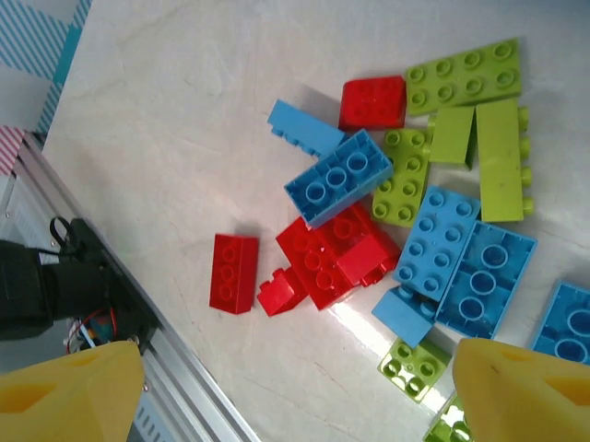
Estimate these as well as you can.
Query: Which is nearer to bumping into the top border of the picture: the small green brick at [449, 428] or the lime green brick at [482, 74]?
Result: The lime green brick
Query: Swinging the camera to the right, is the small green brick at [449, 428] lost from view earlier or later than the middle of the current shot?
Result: Later
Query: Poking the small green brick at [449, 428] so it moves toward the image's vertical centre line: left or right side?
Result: Right
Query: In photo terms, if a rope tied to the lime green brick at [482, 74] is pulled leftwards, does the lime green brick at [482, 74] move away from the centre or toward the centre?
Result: Toward the centre
